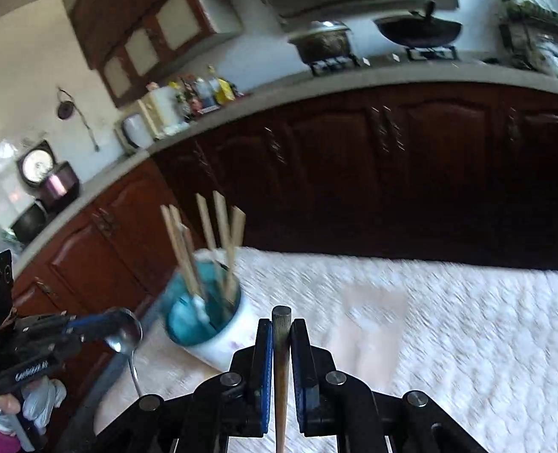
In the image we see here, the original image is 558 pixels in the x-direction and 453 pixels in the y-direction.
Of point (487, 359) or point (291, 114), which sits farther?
point (291, 114)

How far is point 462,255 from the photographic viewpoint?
0.825 m

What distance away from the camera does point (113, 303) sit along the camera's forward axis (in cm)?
104.8

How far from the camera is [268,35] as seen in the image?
109.5 cm

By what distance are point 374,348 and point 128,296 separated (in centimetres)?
122.6

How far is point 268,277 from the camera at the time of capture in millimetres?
419

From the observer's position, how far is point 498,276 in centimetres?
24.2

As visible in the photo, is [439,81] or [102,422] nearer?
[102,422]

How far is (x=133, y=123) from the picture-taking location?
4.000 feet

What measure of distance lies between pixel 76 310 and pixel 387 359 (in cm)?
123.1

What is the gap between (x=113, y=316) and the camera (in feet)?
0.625

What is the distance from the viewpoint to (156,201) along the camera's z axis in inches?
50.14

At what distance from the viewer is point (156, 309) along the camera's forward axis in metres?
1.266

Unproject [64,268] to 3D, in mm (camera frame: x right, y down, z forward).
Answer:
(-934, 146, 855)

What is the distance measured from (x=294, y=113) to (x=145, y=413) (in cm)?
87.6

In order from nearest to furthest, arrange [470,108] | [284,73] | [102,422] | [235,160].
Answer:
[102,422] < [470,108] < [235,160] < [284,73]

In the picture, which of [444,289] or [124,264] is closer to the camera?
[444,289]

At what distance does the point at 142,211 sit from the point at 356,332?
121.7 cm

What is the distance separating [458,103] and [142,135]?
1.461m

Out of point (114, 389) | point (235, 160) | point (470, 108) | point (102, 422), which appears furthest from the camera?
point (235, 160)

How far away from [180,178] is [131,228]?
0.349 meters

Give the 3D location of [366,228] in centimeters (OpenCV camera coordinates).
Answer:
(33.5, 0.3, 97.1)

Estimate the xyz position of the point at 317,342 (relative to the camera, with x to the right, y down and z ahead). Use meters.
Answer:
(0.052, 0.155, 0.326)
